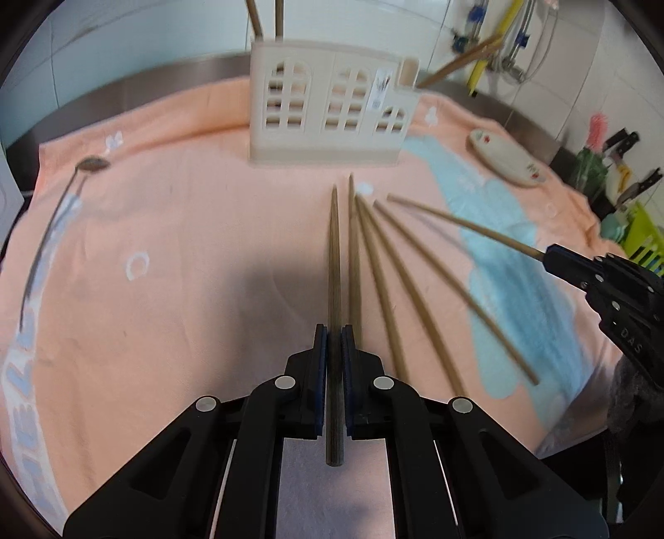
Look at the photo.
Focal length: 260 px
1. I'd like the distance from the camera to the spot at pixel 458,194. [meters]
About 0.30 m.
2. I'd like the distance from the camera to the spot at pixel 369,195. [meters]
About 0.26 m.
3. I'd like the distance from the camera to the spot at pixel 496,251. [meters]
About 0.25 m.
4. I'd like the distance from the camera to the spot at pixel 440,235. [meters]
About 0.24 m.
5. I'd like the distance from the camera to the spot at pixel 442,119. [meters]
About 0.42 m.
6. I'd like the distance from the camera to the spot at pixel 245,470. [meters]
About 0.04 m.
